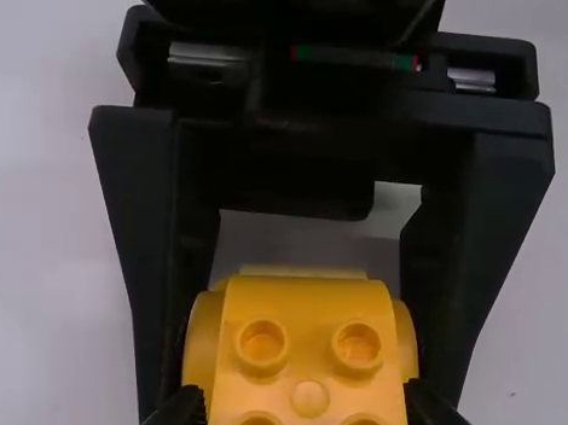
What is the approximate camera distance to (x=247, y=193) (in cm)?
14.8

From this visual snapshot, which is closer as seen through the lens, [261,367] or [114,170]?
[261,367]

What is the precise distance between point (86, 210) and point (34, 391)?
0.07m

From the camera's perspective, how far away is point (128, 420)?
128 millimetres

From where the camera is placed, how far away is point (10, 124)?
0.675 feet

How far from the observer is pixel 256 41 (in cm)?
10.3

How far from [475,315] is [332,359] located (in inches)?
1.58

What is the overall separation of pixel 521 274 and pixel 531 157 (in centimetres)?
7.7

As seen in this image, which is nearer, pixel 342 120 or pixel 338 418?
pixel 338 418

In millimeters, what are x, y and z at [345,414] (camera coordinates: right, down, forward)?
(11, 35, 79)

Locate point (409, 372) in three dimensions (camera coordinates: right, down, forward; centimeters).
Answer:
(2.5, 3.2, 9.2)

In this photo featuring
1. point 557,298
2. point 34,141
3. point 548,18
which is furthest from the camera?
point 548,18

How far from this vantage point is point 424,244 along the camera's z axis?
131mm

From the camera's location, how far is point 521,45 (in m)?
0.11

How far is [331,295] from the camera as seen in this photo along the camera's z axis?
92 mm

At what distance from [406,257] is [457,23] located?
18.9 cm

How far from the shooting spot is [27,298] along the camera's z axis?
15.1cm

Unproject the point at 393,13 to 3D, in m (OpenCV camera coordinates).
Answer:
(0.018, -0.032, 0.077)

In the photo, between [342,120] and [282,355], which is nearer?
[282,355]

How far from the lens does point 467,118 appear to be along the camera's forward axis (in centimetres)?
10.4

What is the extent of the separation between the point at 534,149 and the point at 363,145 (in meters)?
0.04

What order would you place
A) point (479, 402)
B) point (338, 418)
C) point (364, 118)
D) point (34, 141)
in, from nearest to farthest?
point (338, 418), point (364, 118), point (479, 402), point (34, 141)

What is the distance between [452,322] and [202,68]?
81 millimetres
